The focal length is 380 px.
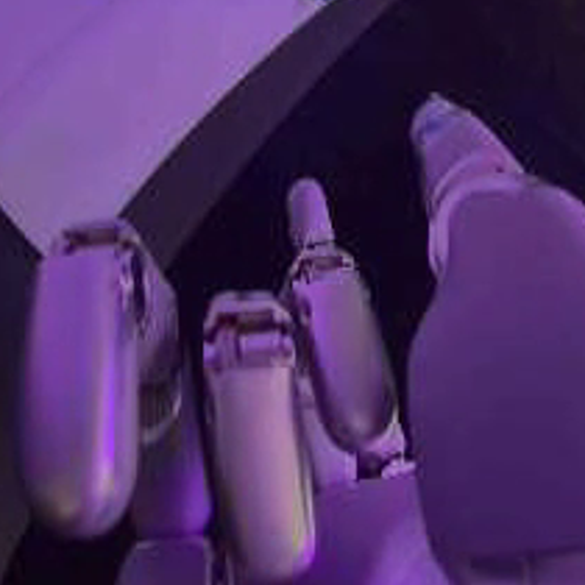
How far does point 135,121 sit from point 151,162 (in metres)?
0.038

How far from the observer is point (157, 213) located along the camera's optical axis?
284 mm

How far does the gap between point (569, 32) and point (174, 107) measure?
1490mm

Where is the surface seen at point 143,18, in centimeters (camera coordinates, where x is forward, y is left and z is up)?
(16.0, 7.8, 10.0)

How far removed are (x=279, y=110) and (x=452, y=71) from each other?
80.9 centimetres

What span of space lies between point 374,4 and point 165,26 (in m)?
0.325

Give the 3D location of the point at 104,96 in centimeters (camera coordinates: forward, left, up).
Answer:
(16.9, 9.7, 7.2)

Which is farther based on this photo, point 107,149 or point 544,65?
point 544,65

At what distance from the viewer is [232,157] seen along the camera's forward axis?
0.344m

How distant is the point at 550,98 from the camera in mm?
898

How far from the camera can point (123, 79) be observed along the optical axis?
0.174 meters

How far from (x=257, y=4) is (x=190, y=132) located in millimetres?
85

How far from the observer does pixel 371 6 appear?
397 millimetres

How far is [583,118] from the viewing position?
2.875ft

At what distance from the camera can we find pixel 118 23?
0.149 metres

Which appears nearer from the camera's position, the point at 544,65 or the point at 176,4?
the point at 176,4

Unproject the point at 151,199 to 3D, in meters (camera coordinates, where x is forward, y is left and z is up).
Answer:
(0.267, 0.103, 0.051)

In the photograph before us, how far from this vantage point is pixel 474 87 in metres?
0.910

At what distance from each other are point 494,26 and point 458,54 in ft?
0.713

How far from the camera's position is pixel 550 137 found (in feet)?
2.815
